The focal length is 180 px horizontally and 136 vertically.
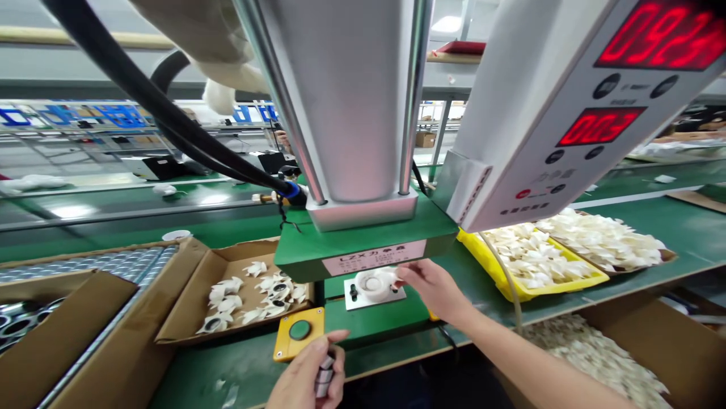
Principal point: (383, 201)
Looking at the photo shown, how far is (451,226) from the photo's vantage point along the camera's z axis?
0.130 metres

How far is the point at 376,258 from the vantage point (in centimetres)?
12.3

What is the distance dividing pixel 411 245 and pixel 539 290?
0.370 meters

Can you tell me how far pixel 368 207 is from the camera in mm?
121

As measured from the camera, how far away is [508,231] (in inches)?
17.11

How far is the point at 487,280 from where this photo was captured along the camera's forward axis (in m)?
0.397

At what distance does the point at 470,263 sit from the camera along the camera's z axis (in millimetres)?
435

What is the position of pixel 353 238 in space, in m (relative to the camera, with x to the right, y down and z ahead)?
(-0.020, 0.033, 0.120)

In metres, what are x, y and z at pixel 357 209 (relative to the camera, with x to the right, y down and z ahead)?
(-0.018, 0.007, 0.120)

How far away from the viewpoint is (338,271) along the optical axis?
0.402ft

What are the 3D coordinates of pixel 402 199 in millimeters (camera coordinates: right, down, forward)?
(13, -2, 125)

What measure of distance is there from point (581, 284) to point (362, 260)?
0.457 m

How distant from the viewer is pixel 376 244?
0.379 ft

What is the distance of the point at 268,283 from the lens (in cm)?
37.4
